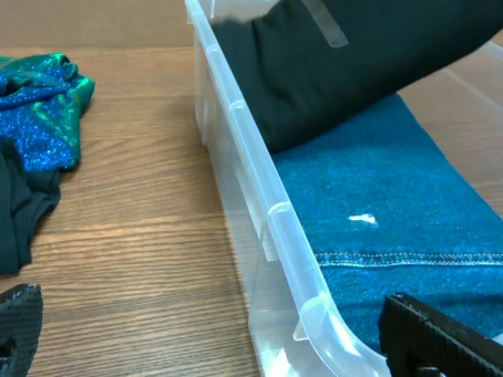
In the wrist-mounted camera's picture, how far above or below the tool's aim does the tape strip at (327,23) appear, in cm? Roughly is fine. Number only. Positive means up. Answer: 6
